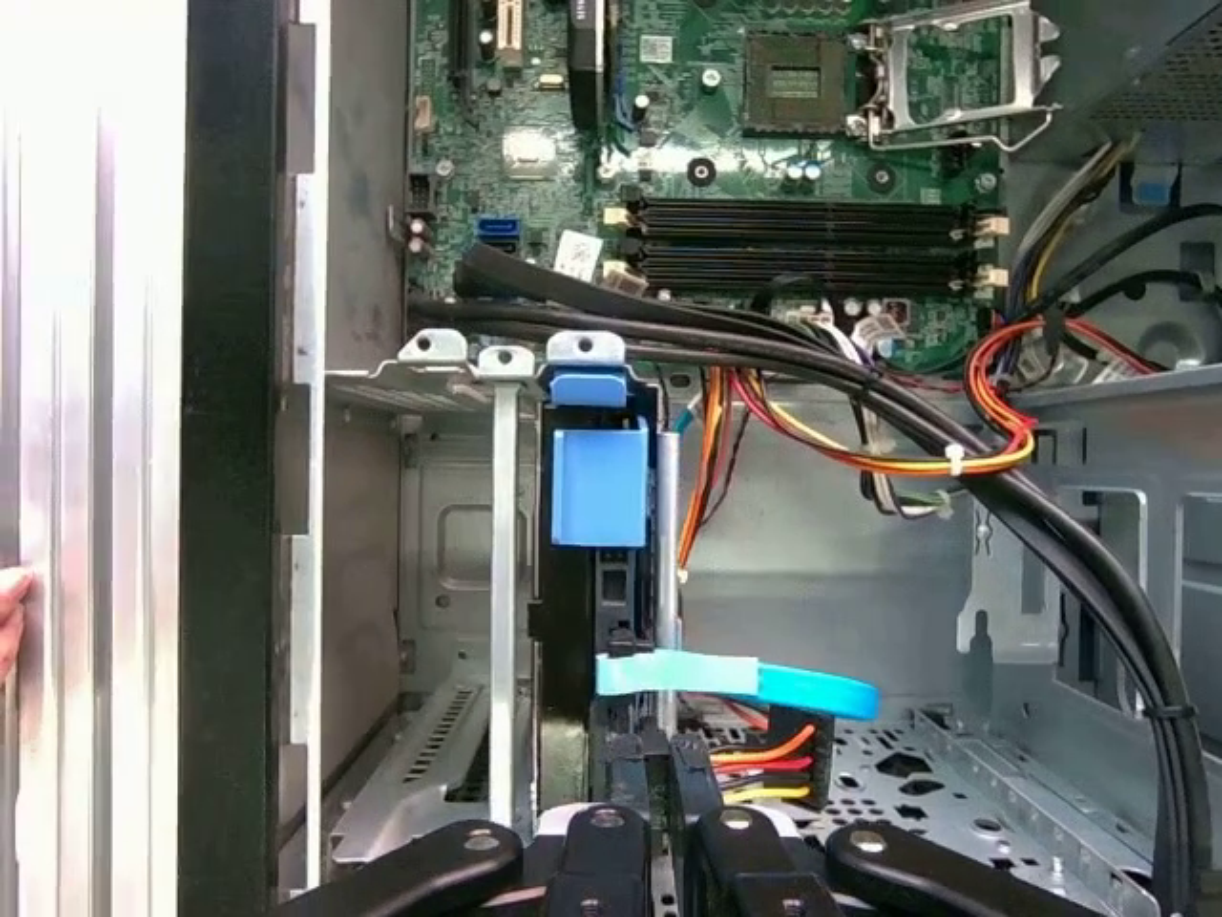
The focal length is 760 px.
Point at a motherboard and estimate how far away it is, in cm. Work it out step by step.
Position in the image: (652, 148)
Opposite edges: (409, 186), (1003, 186)
Apparent span = 1003 - 409 = 594 px
Real span ≈ 24.3 cm
Depth = focal length * real span / apparent span = 760 * 24.3 / 594 = 31.1 cm
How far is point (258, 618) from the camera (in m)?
0.153
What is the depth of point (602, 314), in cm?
24.0
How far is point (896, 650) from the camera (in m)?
0.329
